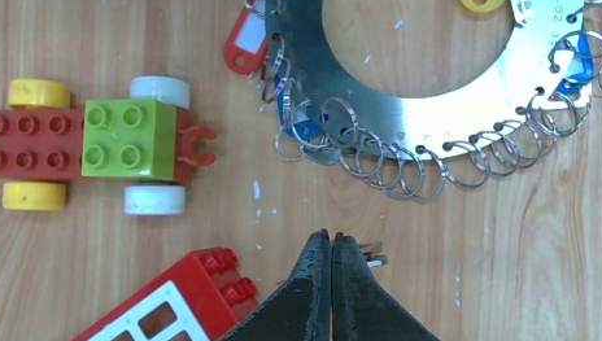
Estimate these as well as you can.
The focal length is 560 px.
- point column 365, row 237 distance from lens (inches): 9.9
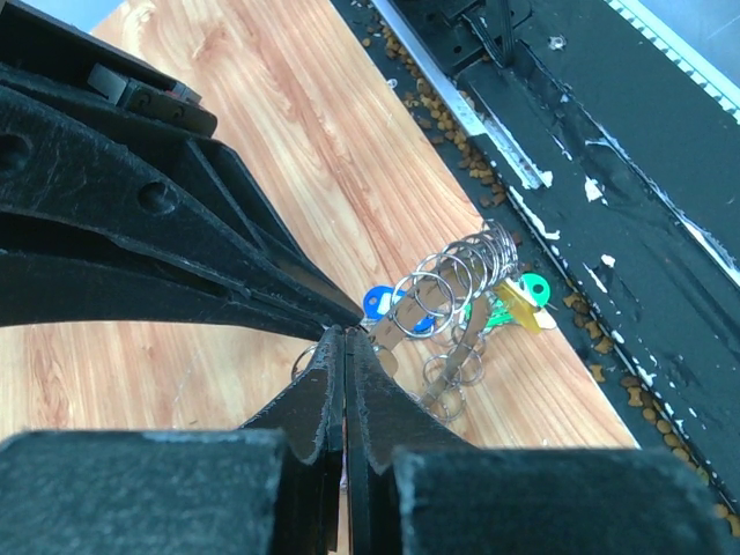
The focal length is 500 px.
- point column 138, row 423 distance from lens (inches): 14.3
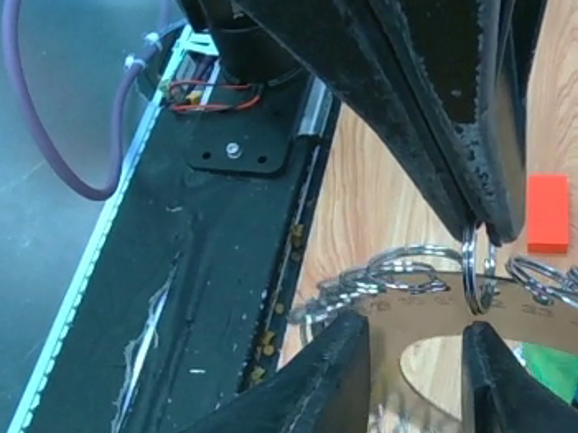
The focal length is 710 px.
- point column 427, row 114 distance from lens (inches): 4.1
